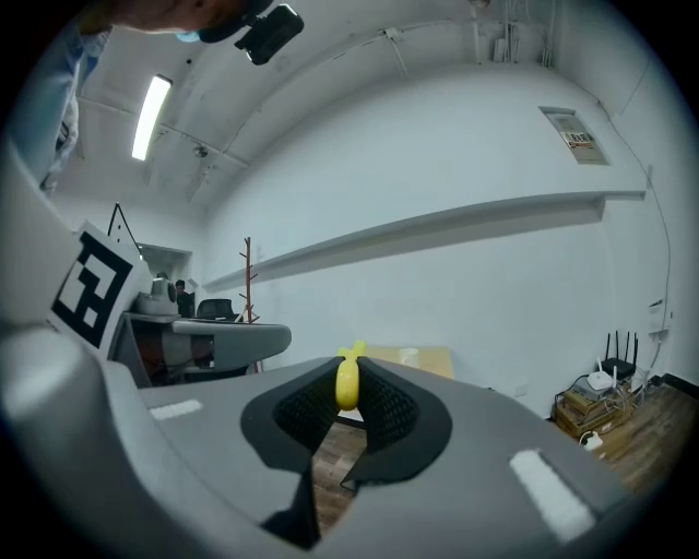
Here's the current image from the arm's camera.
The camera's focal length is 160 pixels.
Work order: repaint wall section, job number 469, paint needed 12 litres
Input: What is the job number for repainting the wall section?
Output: The job number is 469.
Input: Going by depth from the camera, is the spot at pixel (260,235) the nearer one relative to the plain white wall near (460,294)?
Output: nope
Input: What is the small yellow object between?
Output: The black gripper fingers
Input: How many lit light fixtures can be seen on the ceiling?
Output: There is one lit light fixture on the ceiling.
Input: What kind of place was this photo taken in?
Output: An indoor room with white walls
